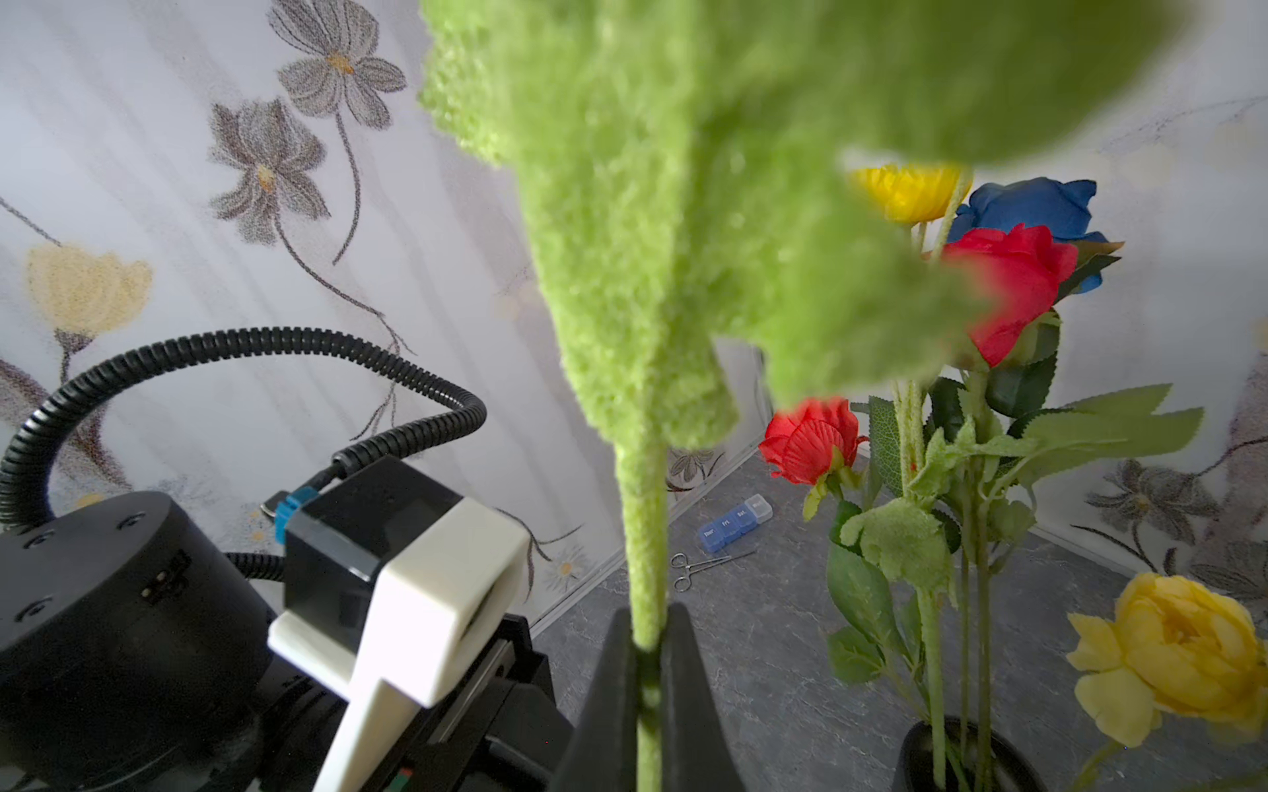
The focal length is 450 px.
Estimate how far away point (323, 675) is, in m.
0.12
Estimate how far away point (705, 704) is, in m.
0.07
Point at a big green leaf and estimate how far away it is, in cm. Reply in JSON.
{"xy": [856, 661], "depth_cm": 28.0}
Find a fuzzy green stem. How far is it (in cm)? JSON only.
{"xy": [931, 628], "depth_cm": 24.3}
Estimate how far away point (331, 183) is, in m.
0.46
